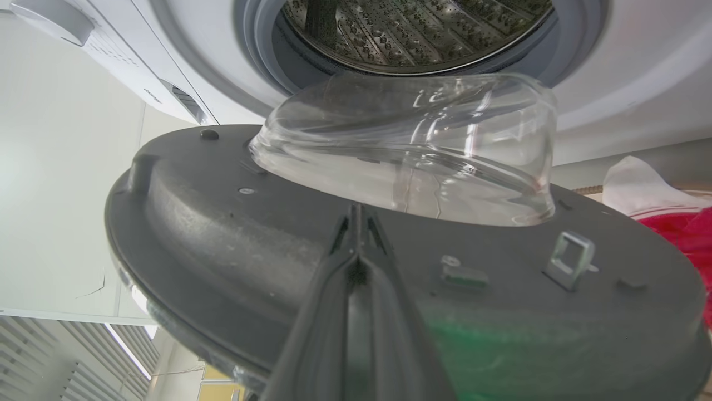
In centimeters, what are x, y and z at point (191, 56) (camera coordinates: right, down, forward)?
(-16.6, -14.6, 27.9)

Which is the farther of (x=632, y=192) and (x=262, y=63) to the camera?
(x=632, y=192)

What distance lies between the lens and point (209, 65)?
0.977ft

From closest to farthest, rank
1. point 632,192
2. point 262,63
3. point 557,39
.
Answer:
point 557,39
point 262,63
point 632,192

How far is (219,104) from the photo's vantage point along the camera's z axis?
39.1cm

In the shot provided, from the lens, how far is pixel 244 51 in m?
0.271

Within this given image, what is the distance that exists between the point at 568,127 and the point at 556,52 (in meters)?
0.166

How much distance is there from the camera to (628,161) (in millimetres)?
388

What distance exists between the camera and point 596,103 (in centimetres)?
29.9

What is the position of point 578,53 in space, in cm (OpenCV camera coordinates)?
(20.0, -12.8, 23.5)

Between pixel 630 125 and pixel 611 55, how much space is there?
152 mm

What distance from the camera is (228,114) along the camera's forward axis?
1.388 feet

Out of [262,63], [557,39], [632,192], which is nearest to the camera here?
[557,39]

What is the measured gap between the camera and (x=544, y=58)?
0.841 ft

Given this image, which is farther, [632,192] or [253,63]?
[632,192]

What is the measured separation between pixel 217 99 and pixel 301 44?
145 mm

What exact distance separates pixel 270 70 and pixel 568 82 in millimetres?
318

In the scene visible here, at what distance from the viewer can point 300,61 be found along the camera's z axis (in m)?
0.399

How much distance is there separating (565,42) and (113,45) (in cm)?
41.3

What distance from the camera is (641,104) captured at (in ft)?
0.912

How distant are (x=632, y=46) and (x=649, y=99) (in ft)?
0.309

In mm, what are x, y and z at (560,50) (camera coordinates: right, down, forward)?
(184, -130, 236)

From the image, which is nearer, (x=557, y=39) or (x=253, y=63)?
(x=557, y=39)
